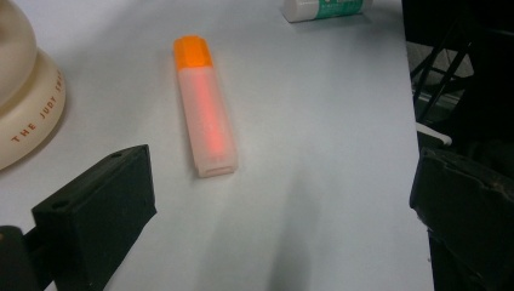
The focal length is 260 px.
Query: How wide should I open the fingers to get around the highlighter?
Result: about 2.5cm
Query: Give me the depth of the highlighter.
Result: about 16.4cm
